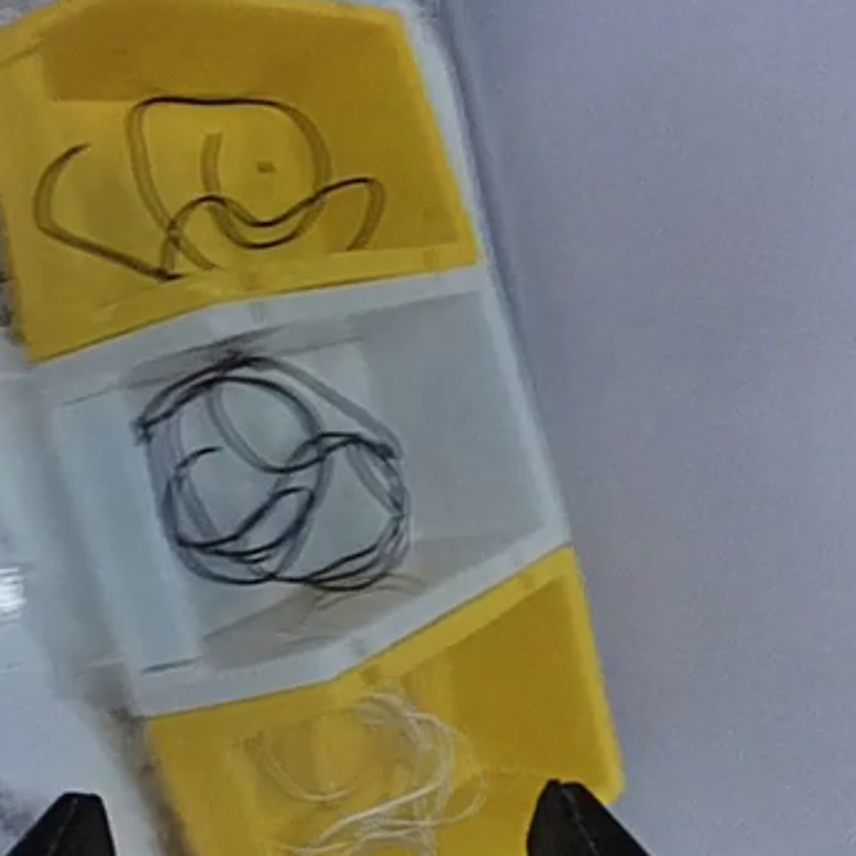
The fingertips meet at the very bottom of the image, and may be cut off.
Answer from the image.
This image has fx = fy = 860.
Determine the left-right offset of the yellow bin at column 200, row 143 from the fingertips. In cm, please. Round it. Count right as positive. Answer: -5
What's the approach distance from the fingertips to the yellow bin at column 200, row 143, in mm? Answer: 307
